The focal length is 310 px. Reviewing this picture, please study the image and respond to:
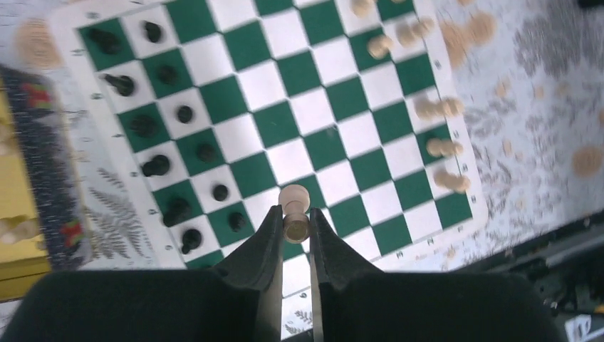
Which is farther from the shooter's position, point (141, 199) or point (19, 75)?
point (141, 199)

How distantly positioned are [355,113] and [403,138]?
56mm

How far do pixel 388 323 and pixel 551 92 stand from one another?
0.412 meters

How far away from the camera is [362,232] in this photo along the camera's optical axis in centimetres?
31.5

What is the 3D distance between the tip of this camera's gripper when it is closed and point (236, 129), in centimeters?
15.7

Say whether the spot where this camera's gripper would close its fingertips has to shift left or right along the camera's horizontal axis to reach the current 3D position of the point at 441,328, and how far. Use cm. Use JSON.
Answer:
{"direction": "right", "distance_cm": 1.6}

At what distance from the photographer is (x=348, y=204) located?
0.309 m

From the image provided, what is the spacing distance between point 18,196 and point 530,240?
0.539 metres

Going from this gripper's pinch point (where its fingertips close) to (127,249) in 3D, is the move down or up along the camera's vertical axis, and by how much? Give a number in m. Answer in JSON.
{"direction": "down", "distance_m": 0.050}

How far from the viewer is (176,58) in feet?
0.873

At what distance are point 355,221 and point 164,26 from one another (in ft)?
0.826

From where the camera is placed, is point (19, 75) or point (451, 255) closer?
point (19, 75)

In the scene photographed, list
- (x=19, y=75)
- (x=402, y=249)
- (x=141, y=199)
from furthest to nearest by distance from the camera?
(x=402, y=249) > (x=141, y=199) > (x=19, y=75)

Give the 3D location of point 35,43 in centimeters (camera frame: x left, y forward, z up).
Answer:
(22.0, 24.9, 10.7)

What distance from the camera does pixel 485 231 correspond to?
0.341 metres

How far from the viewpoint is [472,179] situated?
32.8 cm

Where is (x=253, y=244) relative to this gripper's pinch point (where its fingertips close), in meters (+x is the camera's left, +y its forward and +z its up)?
(0.013, -0.055, -0.003)

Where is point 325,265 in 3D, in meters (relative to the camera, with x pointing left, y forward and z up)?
(-0.006, 0.079, -0.023)

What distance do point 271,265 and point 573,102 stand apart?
0.415 m

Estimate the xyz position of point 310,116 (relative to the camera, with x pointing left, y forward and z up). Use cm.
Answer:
(-0.7, 29.1, 5.5)

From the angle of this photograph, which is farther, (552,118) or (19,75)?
(552,118)

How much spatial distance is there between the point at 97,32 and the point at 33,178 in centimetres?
12.9

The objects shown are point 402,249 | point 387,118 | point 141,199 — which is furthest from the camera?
point 402,249

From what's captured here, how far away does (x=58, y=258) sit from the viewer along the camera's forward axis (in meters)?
0.228

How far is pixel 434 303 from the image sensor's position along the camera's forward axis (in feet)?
0.103

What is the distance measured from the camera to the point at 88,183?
10.60 inches

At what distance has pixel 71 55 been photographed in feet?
0.831
